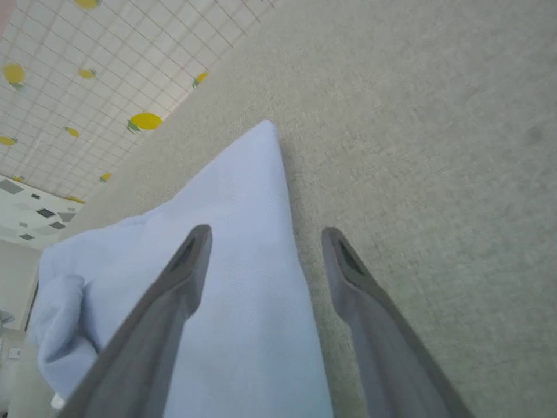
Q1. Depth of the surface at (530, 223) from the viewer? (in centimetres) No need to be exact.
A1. 11 centimetres.

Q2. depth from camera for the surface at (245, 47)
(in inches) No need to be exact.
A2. 12 inches.

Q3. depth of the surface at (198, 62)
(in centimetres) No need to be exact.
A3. 81 centimetres.

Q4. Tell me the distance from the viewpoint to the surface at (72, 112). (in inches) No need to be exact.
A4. 34 inches.

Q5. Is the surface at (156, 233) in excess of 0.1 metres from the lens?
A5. Yes.

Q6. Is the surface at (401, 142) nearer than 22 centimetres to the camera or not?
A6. Yes.

